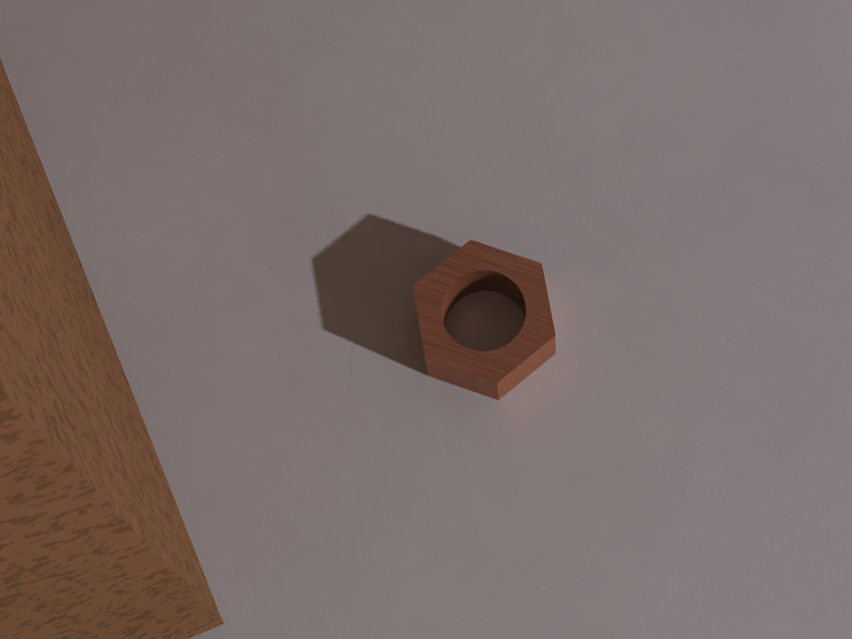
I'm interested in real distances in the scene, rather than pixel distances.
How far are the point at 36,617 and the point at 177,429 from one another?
0.104 m

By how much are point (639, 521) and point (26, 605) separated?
163 millimetres

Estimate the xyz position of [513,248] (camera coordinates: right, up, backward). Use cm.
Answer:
(2.2, 1.8, -55.2)

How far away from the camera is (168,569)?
45.4cm

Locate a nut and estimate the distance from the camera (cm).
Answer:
(469, 279), 53.8 cm

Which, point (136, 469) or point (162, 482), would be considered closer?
point (136, 469)

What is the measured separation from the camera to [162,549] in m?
0.454

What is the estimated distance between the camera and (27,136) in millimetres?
554

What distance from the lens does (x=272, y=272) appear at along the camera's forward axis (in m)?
0.554

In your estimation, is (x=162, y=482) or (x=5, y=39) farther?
(x=5, y=39)

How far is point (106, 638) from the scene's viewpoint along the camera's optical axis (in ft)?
1.611

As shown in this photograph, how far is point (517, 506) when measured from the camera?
21.00 inches

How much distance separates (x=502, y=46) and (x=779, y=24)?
72 millimetres

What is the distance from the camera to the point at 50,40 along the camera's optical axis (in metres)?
0.575

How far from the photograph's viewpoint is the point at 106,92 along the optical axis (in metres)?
0.570

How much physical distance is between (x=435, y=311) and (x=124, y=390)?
7.7 centimetres

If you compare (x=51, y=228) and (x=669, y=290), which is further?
(x=669, y=290)

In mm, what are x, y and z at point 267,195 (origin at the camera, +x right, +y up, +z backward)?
(-41, 32, -560)
